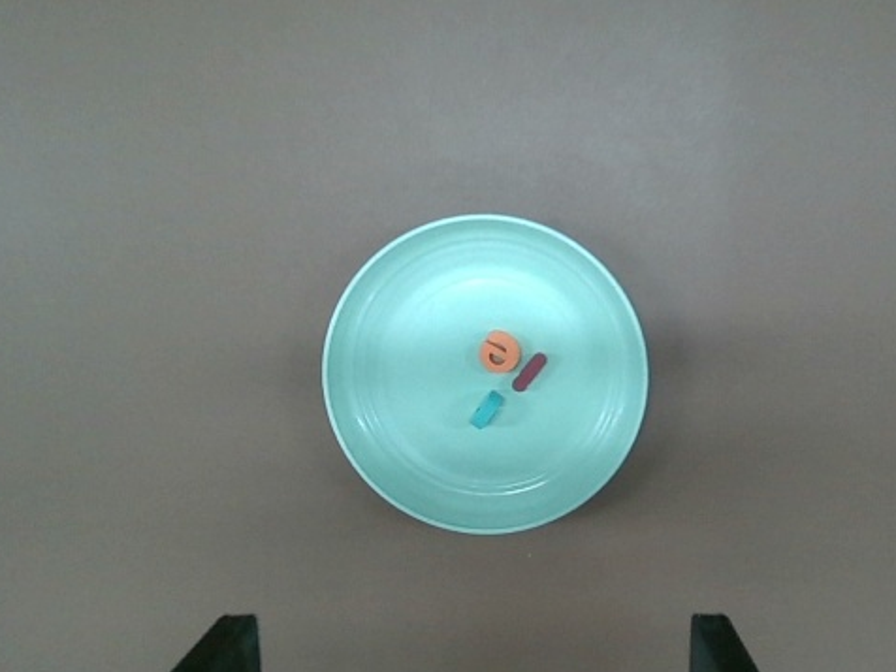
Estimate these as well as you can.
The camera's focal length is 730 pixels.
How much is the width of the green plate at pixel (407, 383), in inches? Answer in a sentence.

Width-wise, the green plate at pixel (407, 383) comes in at 7.8 in.

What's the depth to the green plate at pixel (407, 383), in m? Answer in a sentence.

The range from the camera to the green plate at pixel (407, 383) is 0.466 m.

